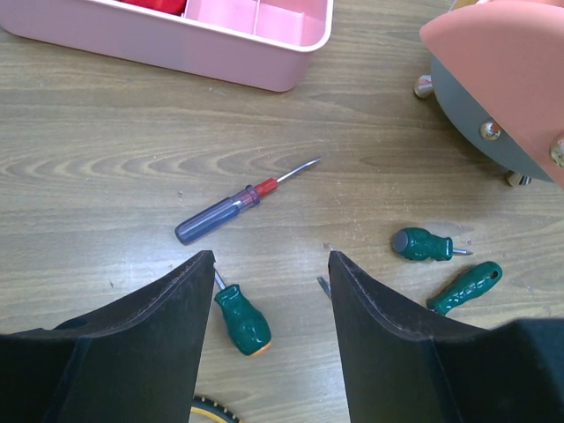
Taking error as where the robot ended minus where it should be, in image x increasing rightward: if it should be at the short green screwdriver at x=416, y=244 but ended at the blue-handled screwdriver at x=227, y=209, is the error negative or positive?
negative

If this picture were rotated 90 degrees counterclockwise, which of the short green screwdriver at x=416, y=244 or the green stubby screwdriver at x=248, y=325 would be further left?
the short green screwdriver

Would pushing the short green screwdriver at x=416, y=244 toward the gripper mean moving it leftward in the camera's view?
yes

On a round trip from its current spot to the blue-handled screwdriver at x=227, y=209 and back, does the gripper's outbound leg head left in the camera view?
yes

